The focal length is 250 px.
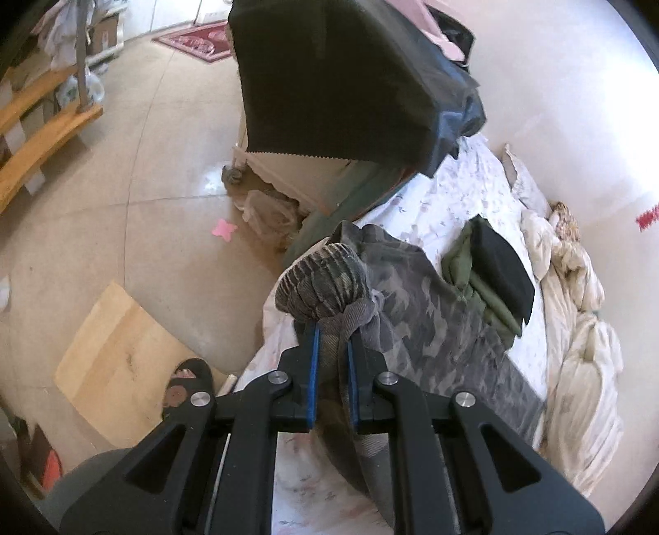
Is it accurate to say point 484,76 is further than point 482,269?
Yes

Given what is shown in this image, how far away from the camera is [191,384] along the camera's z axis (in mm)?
415

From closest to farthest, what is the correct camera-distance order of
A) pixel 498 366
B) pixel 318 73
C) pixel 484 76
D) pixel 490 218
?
pixel 318 73 < pixel 498 366 < pixel 490 218 < pixel 484 76

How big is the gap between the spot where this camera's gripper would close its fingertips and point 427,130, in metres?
0.258

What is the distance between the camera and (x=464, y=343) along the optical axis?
42.2 cm

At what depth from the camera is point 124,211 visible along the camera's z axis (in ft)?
2.022

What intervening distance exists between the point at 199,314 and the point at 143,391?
289mm

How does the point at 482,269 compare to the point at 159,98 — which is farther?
the point at 159,98

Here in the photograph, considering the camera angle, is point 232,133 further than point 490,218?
Yes

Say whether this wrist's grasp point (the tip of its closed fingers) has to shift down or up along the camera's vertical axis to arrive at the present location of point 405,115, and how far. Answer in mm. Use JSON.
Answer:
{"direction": "up", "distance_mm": 216}

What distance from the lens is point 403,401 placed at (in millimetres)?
62

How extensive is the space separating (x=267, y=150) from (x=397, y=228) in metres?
0.285

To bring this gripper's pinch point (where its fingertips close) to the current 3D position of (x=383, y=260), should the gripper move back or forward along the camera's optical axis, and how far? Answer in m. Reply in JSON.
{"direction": "forward", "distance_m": 0.214}

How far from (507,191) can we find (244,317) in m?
1.262

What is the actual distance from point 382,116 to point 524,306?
1.781ft

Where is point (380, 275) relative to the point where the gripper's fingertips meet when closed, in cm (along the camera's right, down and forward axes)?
(6.8, -2.0, 20.7)

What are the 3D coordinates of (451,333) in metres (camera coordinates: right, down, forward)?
(0.219, 0.127, 0.409)

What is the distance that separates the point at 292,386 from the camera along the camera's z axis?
0.073 metres

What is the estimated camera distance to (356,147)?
32.0 cm

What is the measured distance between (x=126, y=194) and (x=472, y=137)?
1554 mm

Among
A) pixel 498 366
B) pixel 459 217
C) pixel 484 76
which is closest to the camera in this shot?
pixel 498 366

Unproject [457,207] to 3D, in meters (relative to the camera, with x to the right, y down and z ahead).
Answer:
(0.338, -0.151, 0.602)

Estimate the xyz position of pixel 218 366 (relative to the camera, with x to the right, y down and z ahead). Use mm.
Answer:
(-315, 288, 614)

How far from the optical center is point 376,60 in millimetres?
247

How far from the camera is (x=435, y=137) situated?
0.851 feet

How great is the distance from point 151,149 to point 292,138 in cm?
75.5

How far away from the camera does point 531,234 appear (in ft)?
2.681
